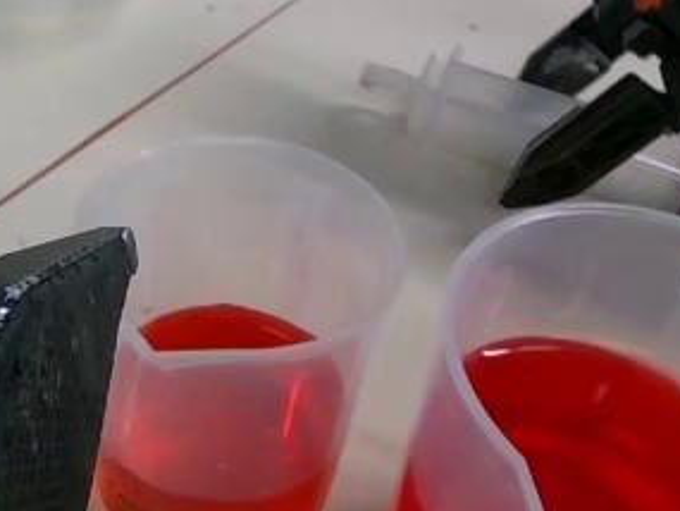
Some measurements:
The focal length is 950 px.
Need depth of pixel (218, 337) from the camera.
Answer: About 25.3 centimetres
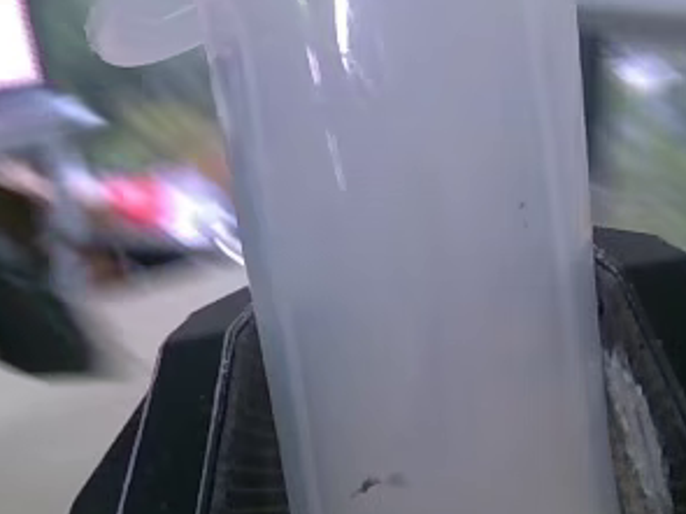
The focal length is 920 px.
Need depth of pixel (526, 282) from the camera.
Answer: About 7.9 centimetres
